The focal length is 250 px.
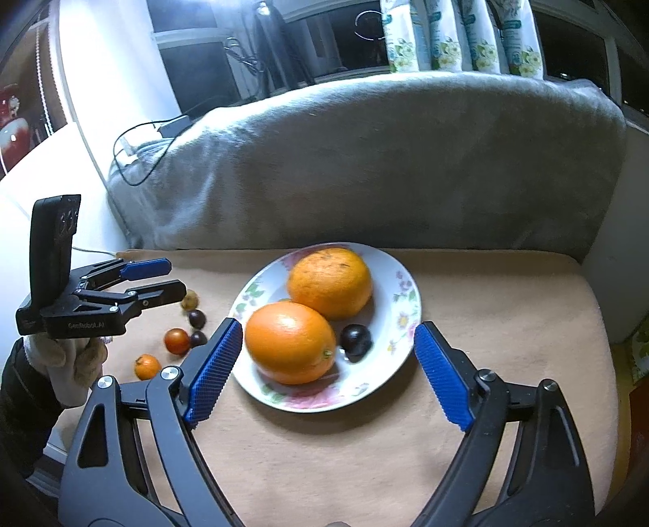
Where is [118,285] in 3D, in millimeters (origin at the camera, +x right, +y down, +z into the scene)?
(-454, 61, 406)

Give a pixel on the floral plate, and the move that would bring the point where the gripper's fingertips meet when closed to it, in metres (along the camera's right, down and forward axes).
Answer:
[401, 324], offset (0.059, 0.017, 0.060)

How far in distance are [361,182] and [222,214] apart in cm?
17.2

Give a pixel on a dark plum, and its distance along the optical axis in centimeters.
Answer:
(356, 339), 19.0 centimeters

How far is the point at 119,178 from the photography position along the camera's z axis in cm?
36.3

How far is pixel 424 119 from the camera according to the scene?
0.165m

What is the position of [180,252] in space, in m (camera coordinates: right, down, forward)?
(-0.260, -0.009, 0.394)

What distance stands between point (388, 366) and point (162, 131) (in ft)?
1.563

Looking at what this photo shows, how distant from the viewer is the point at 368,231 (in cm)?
25.8

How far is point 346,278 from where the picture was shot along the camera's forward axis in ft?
0.650

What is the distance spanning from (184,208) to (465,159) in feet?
1.133

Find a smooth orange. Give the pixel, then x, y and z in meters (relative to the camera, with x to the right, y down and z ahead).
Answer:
[290,343], at (-0.023, 0.056, 0.157)

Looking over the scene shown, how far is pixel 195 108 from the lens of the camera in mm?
377

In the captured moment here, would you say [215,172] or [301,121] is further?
[215,172]

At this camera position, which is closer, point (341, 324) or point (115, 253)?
point (341, 324)

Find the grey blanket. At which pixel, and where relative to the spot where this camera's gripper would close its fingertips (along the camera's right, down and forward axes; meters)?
[365, 161], offset (0.034, -0.121, 0.078)

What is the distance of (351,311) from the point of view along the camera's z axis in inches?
8.07

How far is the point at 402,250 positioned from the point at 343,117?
148mm

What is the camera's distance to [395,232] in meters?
0.250

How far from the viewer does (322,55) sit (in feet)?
2.435

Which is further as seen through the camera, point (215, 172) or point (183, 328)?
point (183, 328)
